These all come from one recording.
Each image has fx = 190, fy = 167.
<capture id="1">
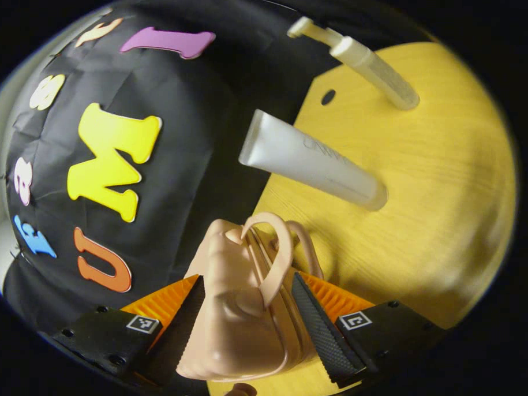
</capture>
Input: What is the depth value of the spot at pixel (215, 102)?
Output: 38.6cm
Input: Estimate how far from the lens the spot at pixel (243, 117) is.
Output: 41.4cm
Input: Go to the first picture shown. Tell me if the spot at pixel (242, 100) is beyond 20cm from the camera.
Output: yes
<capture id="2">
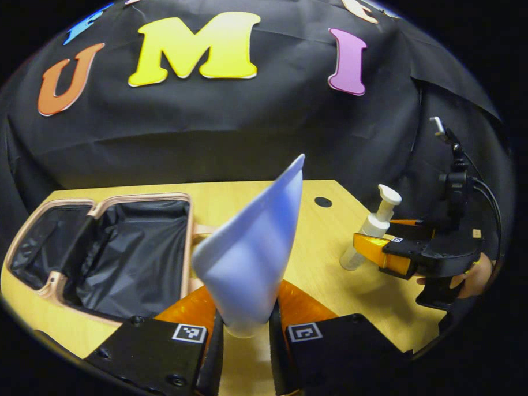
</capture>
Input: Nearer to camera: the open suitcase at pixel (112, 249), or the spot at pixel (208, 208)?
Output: the open suitcase at pixel (112, 249)
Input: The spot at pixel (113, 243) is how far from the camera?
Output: 25.8cm
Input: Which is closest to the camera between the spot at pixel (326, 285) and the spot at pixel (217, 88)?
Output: the spot at pixel (326, 285)
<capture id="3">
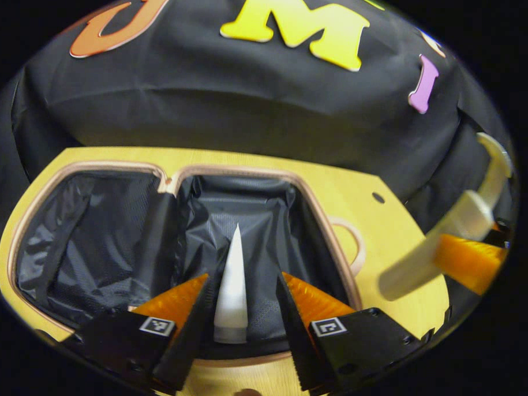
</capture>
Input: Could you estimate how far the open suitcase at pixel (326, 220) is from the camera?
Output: 24.8cm
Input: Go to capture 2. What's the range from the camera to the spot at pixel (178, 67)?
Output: 29.5cm
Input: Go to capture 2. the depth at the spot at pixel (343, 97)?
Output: 43.8cm
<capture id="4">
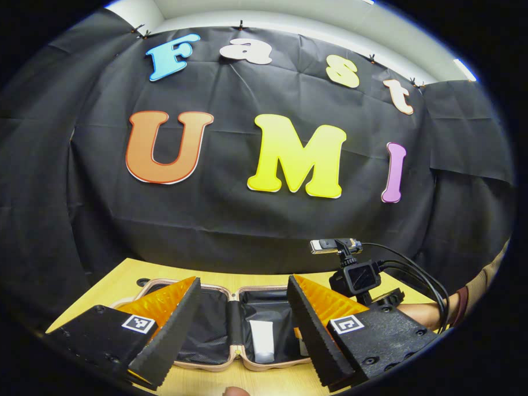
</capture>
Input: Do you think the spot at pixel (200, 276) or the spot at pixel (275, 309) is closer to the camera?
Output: the spot at pixel (275, 309)
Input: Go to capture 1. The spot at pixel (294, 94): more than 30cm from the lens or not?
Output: yes
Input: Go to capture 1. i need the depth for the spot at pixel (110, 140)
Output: 34.3cm
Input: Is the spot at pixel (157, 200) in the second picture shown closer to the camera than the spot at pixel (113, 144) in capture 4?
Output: yes
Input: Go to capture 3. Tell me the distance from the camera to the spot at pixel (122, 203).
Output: 19.1cm
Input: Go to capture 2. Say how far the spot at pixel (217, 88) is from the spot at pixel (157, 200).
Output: 32.9cm
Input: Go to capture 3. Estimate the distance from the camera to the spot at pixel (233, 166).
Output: 29.2cm
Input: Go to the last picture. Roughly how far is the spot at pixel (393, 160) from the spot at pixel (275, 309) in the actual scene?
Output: 78.7cm
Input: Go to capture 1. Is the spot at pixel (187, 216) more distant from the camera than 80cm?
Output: no
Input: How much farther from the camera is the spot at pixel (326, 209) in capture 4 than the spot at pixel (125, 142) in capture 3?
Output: 27.7cm
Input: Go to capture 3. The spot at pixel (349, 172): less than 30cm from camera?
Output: no
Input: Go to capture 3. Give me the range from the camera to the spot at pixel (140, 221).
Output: 18.3cm
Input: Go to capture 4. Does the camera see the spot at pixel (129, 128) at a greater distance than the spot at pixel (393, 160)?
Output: no
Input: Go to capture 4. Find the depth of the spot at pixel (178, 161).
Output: 50.9cm
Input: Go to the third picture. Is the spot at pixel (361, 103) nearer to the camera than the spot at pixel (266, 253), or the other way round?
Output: the spot at pixel (266, 253)
